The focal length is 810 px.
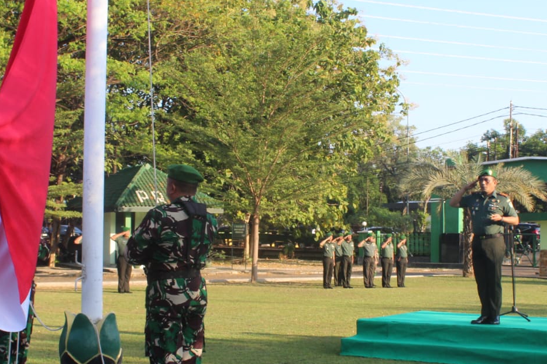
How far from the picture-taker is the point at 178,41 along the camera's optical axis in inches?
1365

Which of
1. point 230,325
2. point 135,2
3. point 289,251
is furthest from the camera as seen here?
point 289,251

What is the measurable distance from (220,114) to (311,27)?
9144 mm

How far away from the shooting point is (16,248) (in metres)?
5.42

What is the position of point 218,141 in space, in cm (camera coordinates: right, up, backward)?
(-181, 132, -2664)

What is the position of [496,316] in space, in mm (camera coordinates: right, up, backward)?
(2835, -1714, -10145)

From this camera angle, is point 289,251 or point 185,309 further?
point 289,251

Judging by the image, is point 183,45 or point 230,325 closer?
point 230,325

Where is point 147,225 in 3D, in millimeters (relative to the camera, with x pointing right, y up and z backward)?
(-879, -303, -5659)

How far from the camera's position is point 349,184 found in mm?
43479

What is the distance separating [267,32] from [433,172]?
1146 centimetres

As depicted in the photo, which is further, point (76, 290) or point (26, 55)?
point (76, 290)

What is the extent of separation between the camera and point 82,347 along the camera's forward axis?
6047 mm

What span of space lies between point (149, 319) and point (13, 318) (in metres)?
1.03

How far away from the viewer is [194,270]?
5757mm

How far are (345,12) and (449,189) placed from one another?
32.0ft

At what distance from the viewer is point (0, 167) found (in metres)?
5.53

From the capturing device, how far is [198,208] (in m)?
5.76

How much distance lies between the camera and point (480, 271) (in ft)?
32.6

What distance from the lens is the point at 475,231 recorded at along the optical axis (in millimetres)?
9833

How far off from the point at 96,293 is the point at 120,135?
89.5 ft

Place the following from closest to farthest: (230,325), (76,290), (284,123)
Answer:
1. (230,325)
2. (76,290)
3. (284,123)

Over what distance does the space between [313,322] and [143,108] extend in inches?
762
